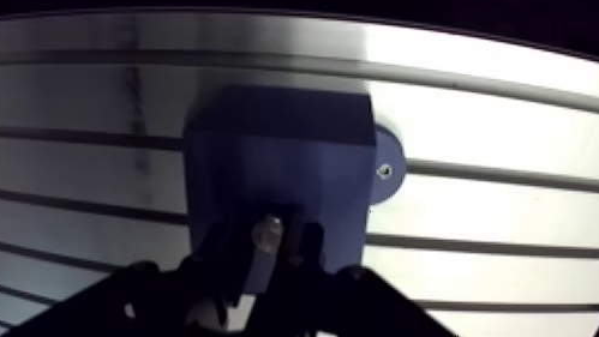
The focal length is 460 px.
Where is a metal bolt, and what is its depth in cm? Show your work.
Location: (268, 230)
Endpoints: (261, 251), (273, 216)
Span in pixels = √((273 − 261)² + (251 − 216)²) = 37 px
True span ≈ 1.5 cm
Distance from the camera = focal length × true span ÷ span in pixels = 460 × 1.5 ÷ 37 = 18.6 cm
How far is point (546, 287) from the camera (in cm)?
29.1
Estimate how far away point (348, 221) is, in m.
0.18
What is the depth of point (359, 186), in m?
0.18
